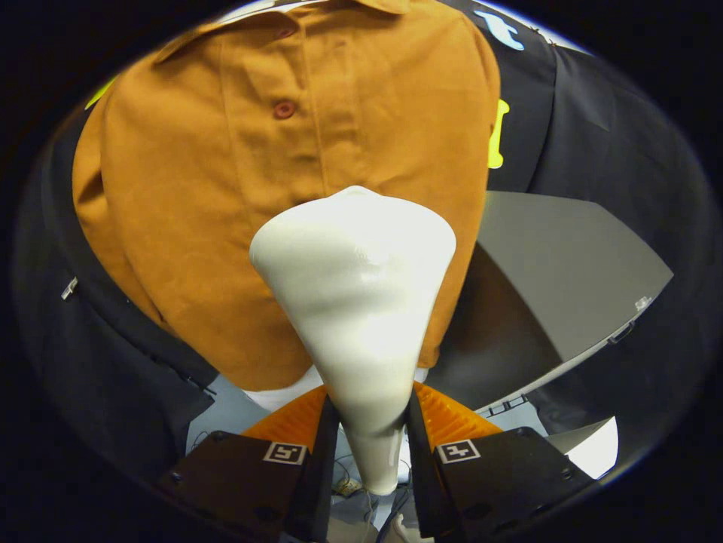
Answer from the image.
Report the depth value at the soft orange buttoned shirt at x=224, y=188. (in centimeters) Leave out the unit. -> 15.5
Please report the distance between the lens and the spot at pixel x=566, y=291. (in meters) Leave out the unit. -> 0.189
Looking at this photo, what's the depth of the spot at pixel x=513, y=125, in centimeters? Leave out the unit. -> 56.2
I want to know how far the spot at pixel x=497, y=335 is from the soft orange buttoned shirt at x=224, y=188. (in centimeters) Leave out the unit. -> 29.6
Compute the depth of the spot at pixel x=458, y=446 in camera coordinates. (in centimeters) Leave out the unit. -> 5.8
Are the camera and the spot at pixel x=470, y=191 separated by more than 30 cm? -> No.
